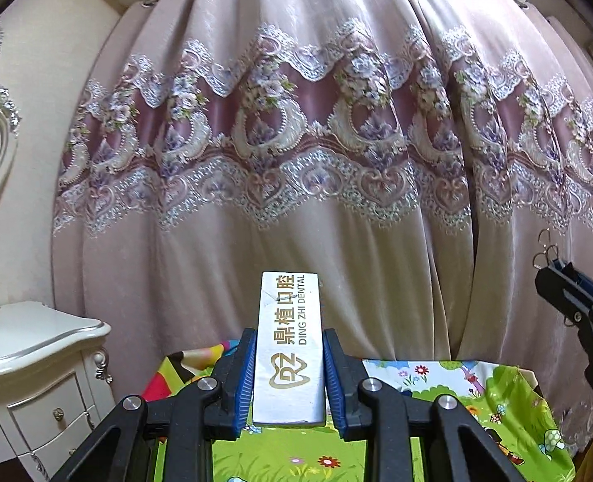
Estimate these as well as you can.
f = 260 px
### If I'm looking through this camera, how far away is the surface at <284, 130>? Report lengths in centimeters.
Roughly 61.4 centimeters

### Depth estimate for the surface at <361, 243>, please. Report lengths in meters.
Roughly 0.631 meters

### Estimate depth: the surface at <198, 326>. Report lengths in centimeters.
Roughly 65.9 centimeters

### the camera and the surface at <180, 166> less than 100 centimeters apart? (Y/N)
Y

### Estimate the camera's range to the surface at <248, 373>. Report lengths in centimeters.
Roughly 9.0 centimeters

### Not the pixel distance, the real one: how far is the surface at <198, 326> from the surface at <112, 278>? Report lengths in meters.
Roughly 0.296 meters

